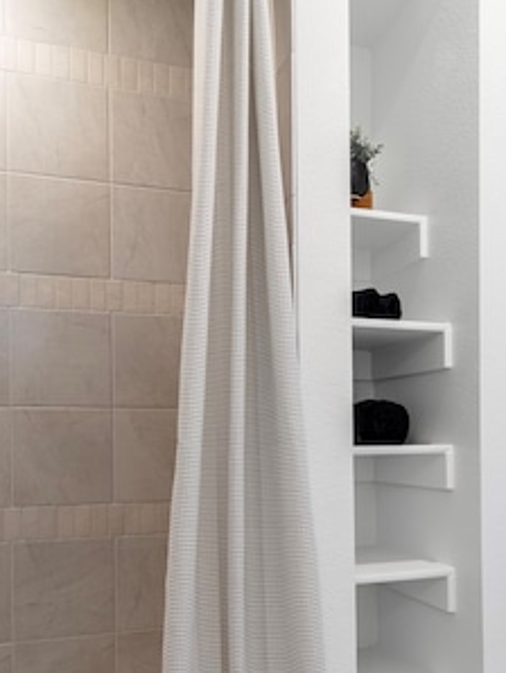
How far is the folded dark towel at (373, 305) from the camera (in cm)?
175.9
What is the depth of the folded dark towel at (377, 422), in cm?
170.1
